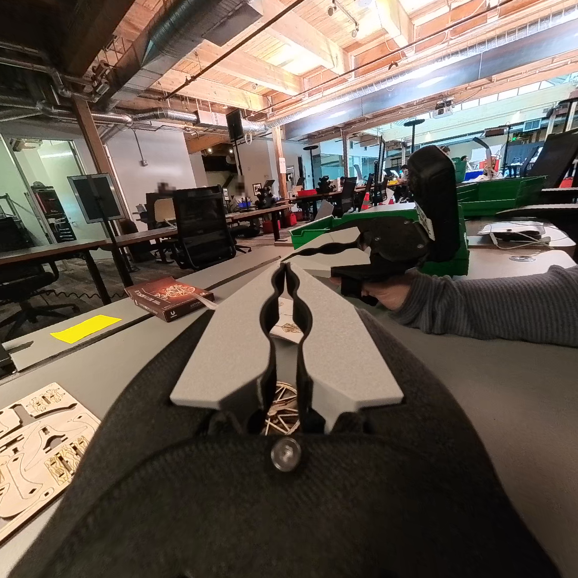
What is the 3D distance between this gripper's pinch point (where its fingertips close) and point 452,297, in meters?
0.20

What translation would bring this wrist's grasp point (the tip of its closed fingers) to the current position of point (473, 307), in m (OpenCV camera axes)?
(0.191, 0.034, 0.100)

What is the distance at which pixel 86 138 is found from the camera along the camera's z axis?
3918 millimetres

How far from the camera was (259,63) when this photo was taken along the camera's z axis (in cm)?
477.6

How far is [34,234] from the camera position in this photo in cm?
455.6

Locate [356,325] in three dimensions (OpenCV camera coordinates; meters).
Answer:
(0.025, 0.013, 0.089)

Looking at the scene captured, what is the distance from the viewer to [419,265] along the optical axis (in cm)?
24.8

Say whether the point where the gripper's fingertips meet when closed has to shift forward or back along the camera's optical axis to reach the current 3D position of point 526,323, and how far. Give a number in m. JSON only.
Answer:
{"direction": "forward", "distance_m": 0.082}

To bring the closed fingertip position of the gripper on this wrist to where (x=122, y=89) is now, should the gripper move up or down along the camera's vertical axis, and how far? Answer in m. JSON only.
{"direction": "up", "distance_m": 2.944}

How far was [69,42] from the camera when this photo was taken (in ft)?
10.16

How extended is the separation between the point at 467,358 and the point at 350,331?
8.51 inches

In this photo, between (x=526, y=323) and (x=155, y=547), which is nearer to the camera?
(x=155, y=547)

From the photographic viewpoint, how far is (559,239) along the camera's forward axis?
1.663ft

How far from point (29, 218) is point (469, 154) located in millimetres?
8511

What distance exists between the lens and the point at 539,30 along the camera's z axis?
358.9cm

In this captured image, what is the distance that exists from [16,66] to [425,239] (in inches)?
222.78

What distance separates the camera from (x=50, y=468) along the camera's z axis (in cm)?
18.3

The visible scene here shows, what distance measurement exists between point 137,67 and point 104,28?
0.43 metres

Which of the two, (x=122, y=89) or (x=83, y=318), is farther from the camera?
(x=122, y=89)

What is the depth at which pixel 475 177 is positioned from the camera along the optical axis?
12.060 ft

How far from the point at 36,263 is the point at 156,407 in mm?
2673

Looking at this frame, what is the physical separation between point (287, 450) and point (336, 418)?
23 mm

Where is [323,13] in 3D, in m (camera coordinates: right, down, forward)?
(0.552, -4.367, 3.847)

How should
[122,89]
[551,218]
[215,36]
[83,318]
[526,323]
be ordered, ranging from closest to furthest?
1. [526,323]
2. [83,318]
3. [551,218]
4. [215,36]
5. [122,89]

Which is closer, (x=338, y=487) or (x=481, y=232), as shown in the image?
(x=338, y=487)

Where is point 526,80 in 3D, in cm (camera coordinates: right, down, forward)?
(458.7, -402.3, 468.0)

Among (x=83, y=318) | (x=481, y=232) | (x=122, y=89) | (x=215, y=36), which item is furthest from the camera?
(x=122, y=89)
